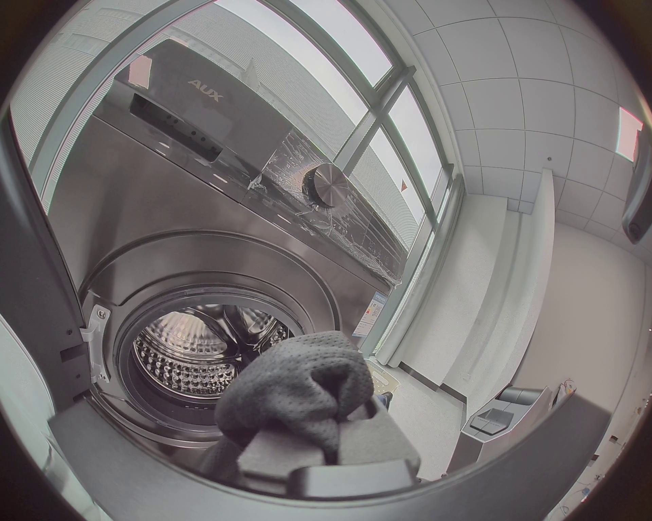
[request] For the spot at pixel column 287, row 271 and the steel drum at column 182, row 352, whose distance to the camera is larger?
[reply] The steel drum at column 182, row 352.
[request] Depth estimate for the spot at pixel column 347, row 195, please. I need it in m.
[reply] I'd estimate 0.256 metres.
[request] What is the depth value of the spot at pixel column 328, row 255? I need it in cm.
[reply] About 26.3 centimetres from the camera.
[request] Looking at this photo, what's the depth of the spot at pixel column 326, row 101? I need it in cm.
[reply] The spot at pixel column 326, row 101 sits about 92.6 centimetres away.
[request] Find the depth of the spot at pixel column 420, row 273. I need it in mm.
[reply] Estimated at 2038 millimetres.
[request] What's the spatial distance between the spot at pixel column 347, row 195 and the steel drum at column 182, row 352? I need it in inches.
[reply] About 23.5 inches apart.
